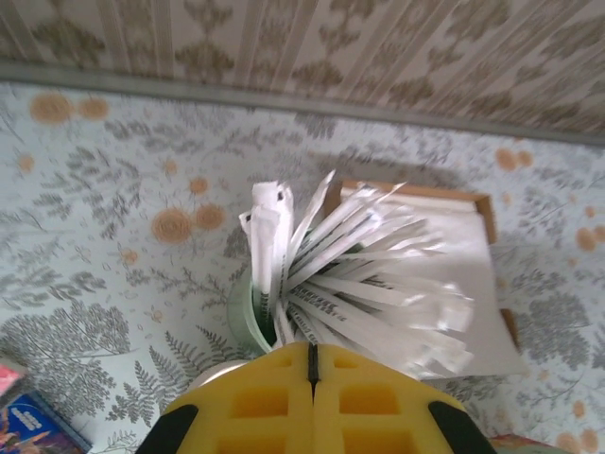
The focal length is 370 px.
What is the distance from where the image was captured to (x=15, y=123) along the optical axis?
379 millimetres

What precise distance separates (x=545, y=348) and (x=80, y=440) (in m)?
0.556

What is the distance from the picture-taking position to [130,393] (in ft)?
1.133

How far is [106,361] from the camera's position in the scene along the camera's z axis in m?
0.347

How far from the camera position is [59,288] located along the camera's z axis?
351 millimetres

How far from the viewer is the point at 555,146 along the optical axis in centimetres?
61.7

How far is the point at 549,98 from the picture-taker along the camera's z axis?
22.15 inches

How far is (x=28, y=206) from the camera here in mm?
362

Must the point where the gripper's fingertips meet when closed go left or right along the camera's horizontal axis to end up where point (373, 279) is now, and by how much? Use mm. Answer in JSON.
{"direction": "right", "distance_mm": 49}

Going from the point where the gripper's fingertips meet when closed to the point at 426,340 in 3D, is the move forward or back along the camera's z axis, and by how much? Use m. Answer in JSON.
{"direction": "forward", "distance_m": 0.118}

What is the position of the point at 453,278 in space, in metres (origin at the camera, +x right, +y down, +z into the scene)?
(0.175, 0.060, 0.435)

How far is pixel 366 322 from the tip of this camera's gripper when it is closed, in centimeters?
15.8

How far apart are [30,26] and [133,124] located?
13.0 cm

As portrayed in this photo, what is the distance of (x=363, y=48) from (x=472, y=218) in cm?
24.9

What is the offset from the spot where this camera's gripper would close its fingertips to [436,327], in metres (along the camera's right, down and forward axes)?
(0.072, 0.022, 0.112)

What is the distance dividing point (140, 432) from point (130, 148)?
0.289m

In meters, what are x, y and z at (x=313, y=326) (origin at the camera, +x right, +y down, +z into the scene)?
(0.006, 0.074, 0.274)

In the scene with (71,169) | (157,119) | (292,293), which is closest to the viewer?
(292,293)

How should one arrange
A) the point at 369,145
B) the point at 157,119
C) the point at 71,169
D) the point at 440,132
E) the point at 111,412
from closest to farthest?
the point at 111,412 < the point at 71,169 < the point at 157,119 < the point at 369,145 < the point at 440,132

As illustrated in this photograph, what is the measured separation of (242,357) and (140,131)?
0.902 ft

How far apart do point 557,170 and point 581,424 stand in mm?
377

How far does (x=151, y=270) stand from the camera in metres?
0.380

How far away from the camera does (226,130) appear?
0.446 metres

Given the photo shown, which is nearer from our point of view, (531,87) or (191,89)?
(191,89)

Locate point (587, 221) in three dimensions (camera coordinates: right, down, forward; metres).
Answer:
(0.457, -0.009, 0.591)

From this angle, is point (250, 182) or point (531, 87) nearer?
point (250, 182)
